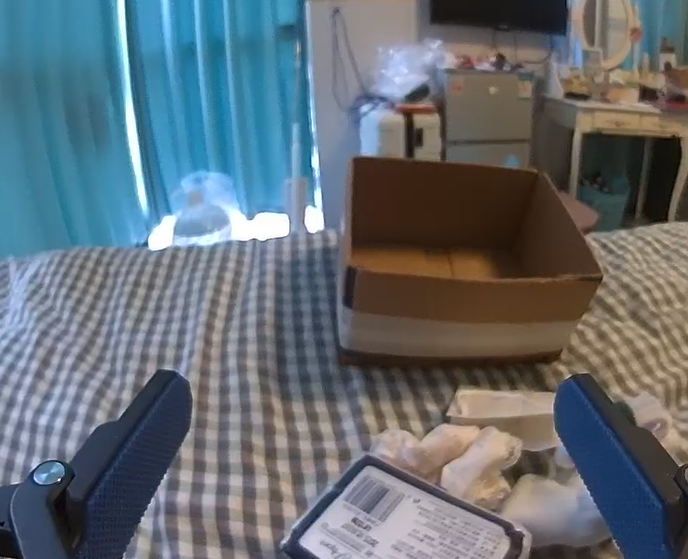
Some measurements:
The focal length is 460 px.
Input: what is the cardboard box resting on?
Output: it's resting on a bed with a checkered cover.
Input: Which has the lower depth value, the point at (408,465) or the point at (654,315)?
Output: the point at (408,465)
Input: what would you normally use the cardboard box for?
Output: it's normally used for storing, packing or shipping things.
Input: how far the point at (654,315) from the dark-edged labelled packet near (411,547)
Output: 0.363 meters
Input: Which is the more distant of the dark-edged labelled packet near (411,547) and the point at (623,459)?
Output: the dark-edged labelled packet near (411,547)
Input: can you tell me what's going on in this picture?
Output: a gripper with two blue fingers is over a bed with a checkered cover, where an open cardboard box, a labelled packet and some pale crumpled items are lying, with curtains, a small fridge and a dressing table behind.
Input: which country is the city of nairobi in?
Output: kenya
